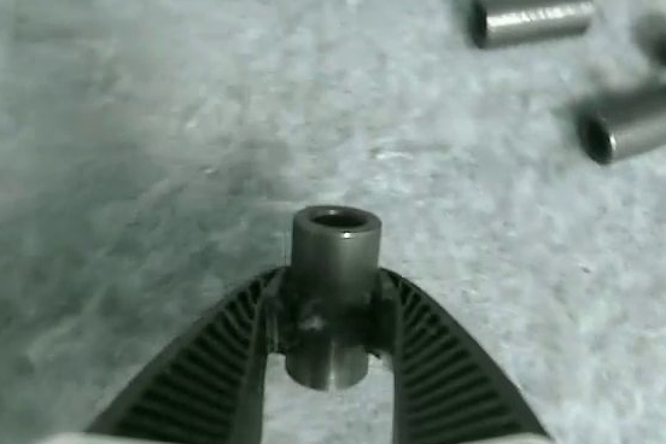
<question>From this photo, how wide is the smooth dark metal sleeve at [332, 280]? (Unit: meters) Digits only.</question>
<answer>0.017</answer>
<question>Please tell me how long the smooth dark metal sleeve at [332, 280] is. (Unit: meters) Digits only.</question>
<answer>0.038</answer>
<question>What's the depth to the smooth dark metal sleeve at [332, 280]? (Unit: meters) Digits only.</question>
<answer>0.106</answer>
